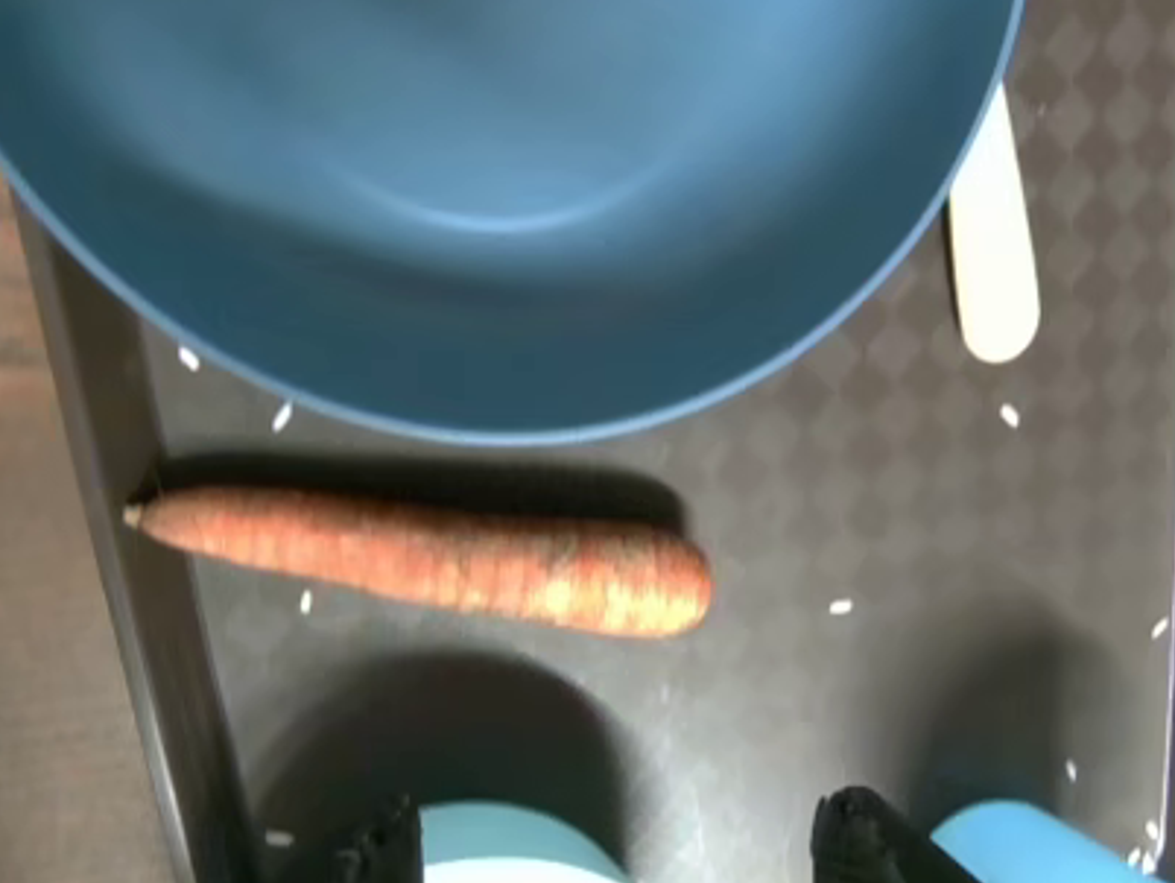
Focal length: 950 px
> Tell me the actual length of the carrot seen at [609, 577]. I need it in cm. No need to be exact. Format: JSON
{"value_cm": 13}
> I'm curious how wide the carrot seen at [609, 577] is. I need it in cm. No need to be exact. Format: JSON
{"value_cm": 2}
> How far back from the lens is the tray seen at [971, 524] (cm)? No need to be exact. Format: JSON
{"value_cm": 26}
